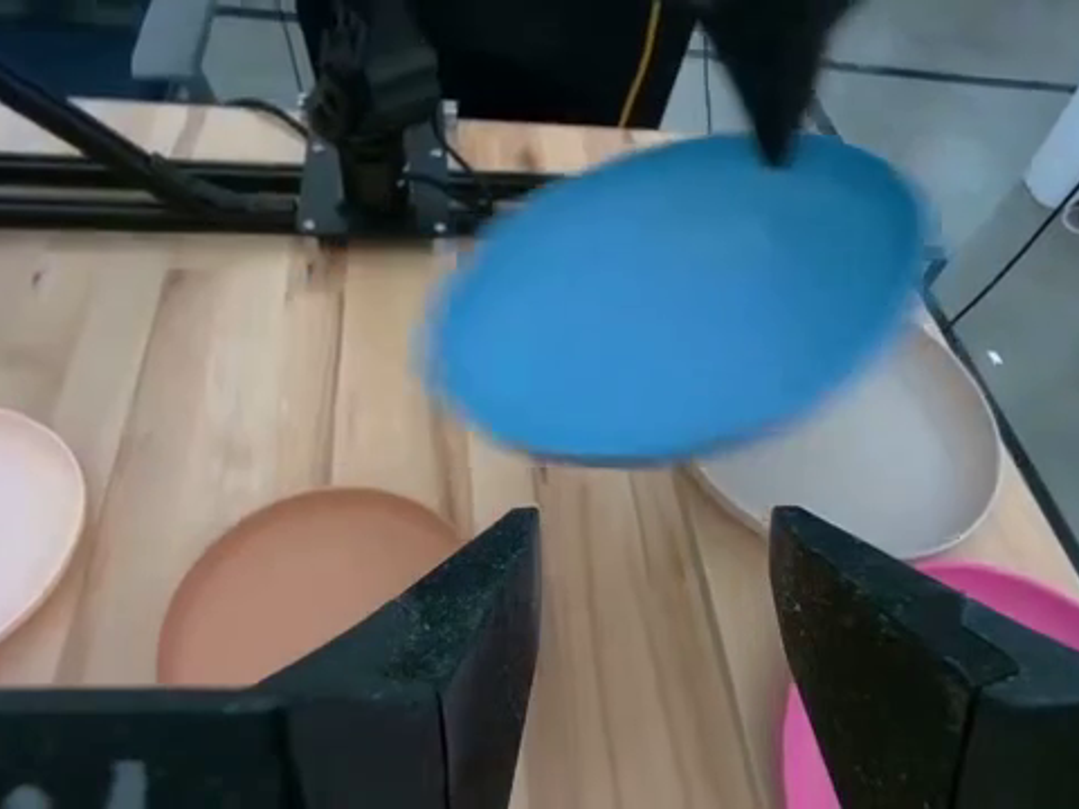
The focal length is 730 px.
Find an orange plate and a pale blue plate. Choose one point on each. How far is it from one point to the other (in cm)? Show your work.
Orange plate: at (333, 549), depth ≈ 46.6 cm
Pale blue plate: at (673, 302), depth ≈ 31.7 cm
Gap in the image plane ≈ 24.3 cm
Depth gap = 46.6 − 31.7 = 14.9 cm
Total distance = √(gap in the image plane² + depth gap²) = √(24.3² + 14.9²) = 28.5 cm
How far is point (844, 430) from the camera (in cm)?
41.0
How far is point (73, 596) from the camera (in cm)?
42.1
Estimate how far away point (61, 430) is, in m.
0.483
